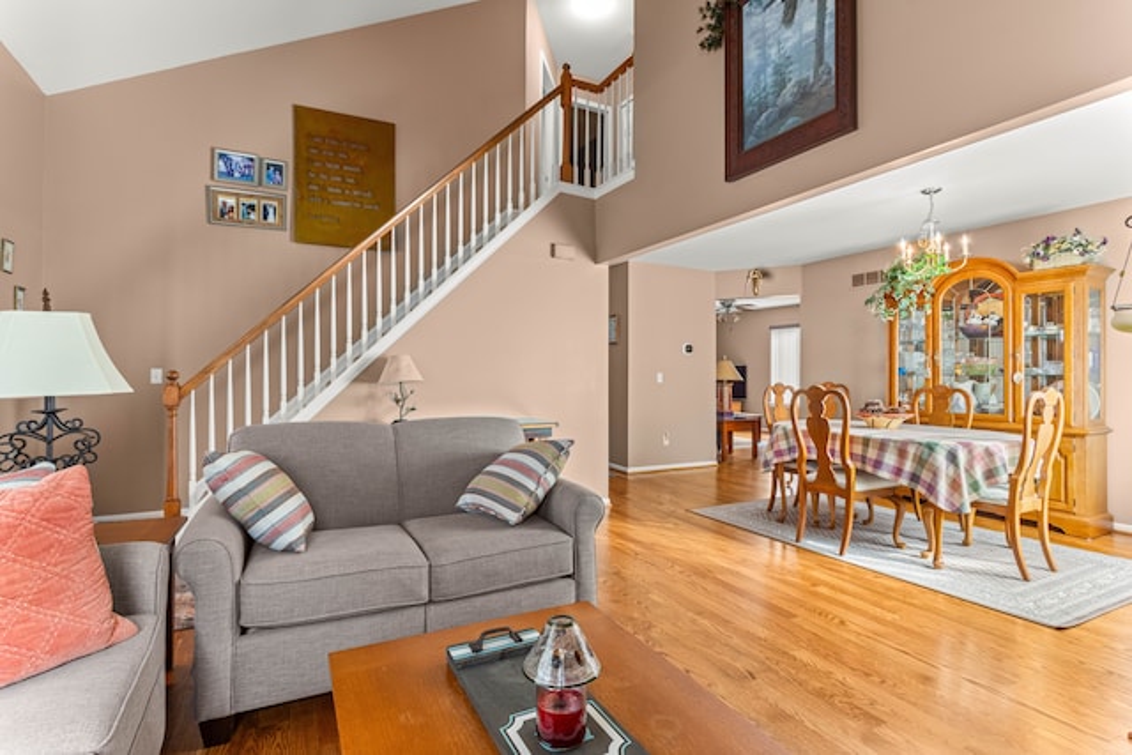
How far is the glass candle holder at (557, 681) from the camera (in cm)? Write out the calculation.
Edge pixels: (551, 616), (579, 744)
True size ≈ 24.2 cm
Size in pixels = √((579 − 551)² + (744 − 616)²) = 131 px
Focal length ≈ 580 px
Distance = focal length × true size ÷ size in pixels = 580 × 24.2 ÷ 131 = 107.1 cm
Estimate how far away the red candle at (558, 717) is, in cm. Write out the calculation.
Edge pixels: (560, 687), (560, 749)
True size ≈ 11.3 cm
Size in pixels = 749 − 687 = 62 px
Distance = focal length × true size ÷ size in pixels = 580 × 11.3 ÷ 62 = 105.7 cm
